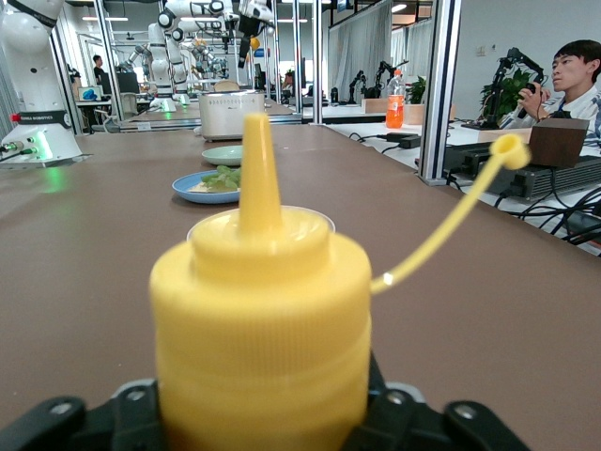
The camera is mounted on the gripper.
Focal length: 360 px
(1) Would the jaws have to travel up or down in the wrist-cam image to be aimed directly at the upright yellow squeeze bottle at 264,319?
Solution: Up.
